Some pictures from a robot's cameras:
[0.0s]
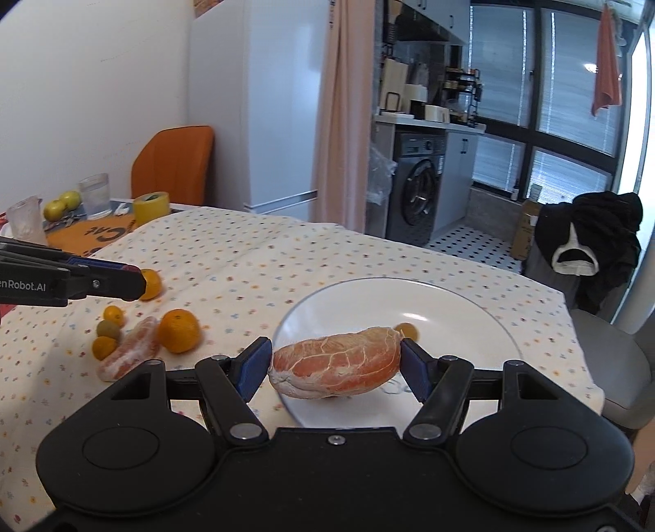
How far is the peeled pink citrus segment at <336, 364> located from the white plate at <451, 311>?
200 millimeters
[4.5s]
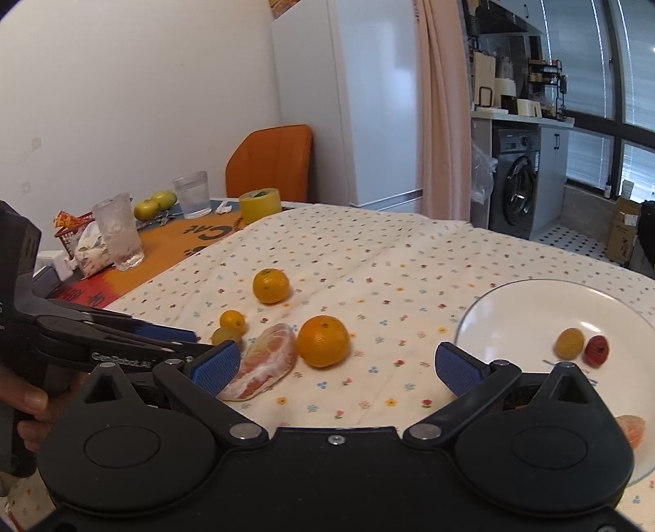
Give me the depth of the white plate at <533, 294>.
237 millimeters
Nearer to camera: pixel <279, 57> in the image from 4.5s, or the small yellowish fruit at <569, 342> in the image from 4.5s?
the small yellowish fruit at <569, 342> in the image from 4.5s
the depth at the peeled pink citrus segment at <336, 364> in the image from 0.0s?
125 millimeters
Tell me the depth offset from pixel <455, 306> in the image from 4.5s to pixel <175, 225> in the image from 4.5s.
356 millimeters
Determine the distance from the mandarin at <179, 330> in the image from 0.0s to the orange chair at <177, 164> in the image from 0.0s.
1071 millimeters
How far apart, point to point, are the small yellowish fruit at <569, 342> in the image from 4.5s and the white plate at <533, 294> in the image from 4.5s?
61 millimeters
